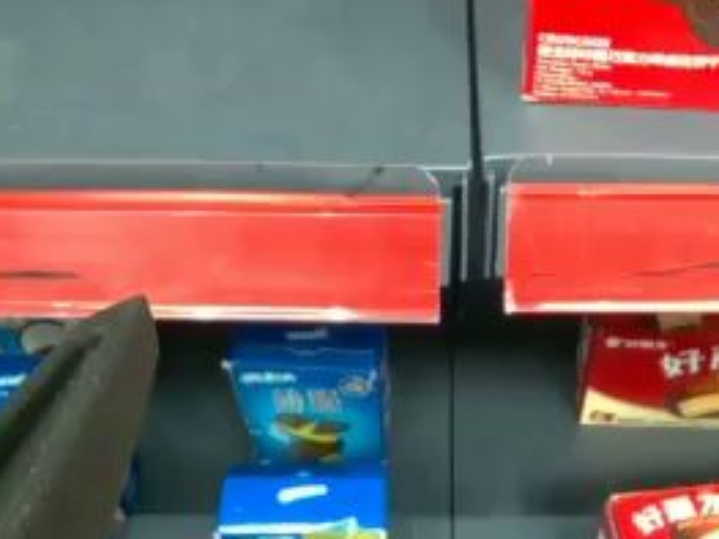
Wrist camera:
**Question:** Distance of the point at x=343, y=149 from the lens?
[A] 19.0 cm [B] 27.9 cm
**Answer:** [B] 27.9 cm

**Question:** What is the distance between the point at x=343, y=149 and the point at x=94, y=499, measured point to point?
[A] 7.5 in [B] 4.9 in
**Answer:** [A] 7.5 in

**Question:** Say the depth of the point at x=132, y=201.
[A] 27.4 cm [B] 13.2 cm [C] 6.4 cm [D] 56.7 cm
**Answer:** [A] 27.4 cm

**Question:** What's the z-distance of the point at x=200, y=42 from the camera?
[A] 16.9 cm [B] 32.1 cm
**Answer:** [B] 32.1 cm

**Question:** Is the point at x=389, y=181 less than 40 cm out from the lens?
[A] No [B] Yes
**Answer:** [B] Yes

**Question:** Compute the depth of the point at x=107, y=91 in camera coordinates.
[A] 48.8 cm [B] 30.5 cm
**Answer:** [B] 30.5 cm

